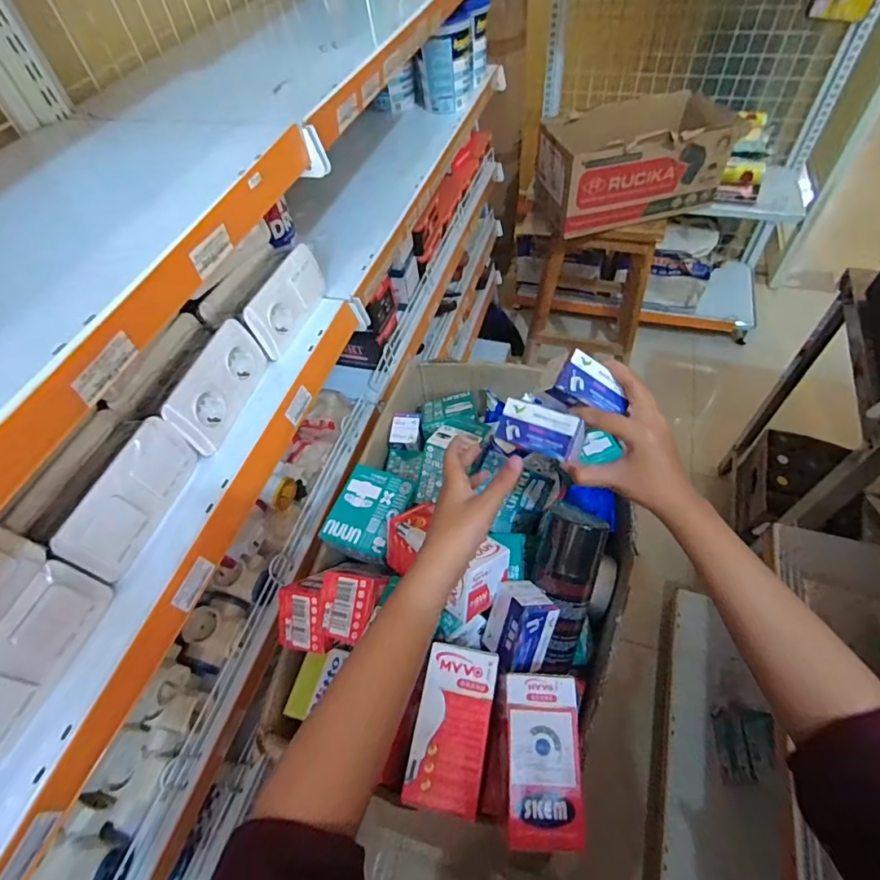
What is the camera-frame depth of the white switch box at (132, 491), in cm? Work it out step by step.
Edges: (180, 434), (76, 567)
Real span parallel to the image plane: about 16.3 cm
Span in pixels = sqrt((180 - 76)^2 + (567 - 434)^2) = 169 px
Focal length: about 500 px
Distance from the camera = focal length * real span / span in pixels = 500 * 16.3 / 169 = 48.2 cm
